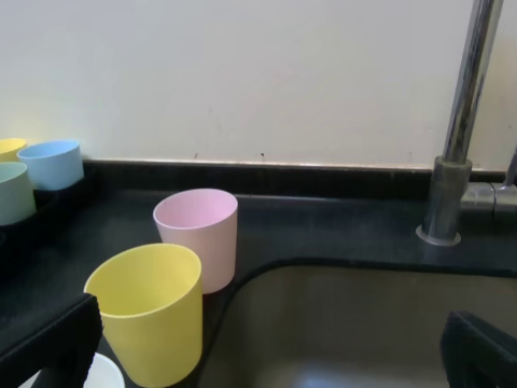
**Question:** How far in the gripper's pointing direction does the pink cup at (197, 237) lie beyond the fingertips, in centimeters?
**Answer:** The pink cup at (197, 237) is 17.3 cm ahead.

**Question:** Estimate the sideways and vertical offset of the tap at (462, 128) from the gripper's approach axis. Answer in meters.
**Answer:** You'd move 0.193 m right and 0.036 m down.

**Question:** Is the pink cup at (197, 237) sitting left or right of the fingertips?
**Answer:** I'd say left.

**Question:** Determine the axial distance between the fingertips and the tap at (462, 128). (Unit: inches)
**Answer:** Approx. 11.2 in.

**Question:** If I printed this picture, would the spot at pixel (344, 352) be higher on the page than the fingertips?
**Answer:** No.

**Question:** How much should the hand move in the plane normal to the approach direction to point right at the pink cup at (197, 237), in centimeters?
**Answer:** You'd move 6.6 cm left and 9.8 cm down.

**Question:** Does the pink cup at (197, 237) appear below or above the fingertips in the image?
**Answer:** The pink cup at (197, 237) appears above the fingertips in the image.

